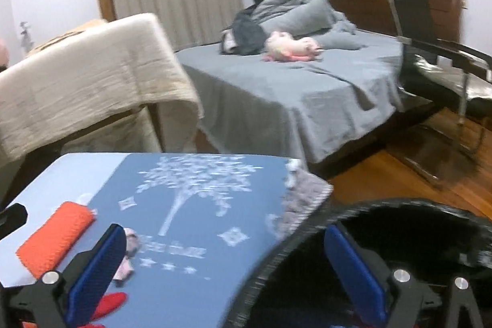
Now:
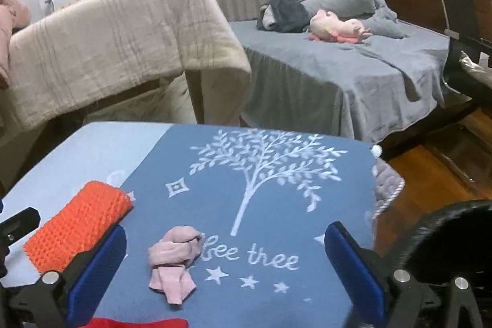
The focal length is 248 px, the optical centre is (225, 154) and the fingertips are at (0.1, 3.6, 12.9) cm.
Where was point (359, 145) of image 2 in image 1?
[277, 161]
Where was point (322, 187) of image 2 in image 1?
[234, 197]
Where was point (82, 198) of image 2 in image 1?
[59, 215]
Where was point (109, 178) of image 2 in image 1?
[79, 199]
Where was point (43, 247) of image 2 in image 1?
[31, 252]
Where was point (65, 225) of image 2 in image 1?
[47, 236]
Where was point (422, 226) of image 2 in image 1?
[312, 225]
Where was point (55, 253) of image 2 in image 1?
[40, 256]
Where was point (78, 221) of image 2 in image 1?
[56, 232]
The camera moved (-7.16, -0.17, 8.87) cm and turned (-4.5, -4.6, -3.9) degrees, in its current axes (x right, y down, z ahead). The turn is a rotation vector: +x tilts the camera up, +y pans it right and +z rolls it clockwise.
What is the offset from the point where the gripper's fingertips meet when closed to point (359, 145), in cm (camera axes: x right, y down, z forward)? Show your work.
Same point in image 1: (277, 161)
Lens distortion: too large to triangulate
Depth ≈ 31.2 cm
Right of the camera ≈ 19.0 cm
Down from the camera ≈ -1.2 cm
Offset = (right, down, depth) - fingertips = (19.0, -1.2, 31.2) - (0.1, 3.6, 12.9) = (18.9, -4.8, 18.3) cm
Between the fingers? no
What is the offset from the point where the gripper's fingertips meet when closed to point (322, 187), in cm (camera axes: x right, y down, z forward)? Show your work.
Same point in image 1: (234, 197)
Lens distortion: too large to triangulate
Depth ≈ 26.0 cm
Right of the camera ≈ 10.9 cm
Down from the camera ≈ 3.7 cm
Offset = (right, down, depth) - fingertips = (10.9, 3.7, 26.0) - (0.1, 3.6, 12.9) = (10.8, 0.1, 13.1) cm
Between the fingers? no
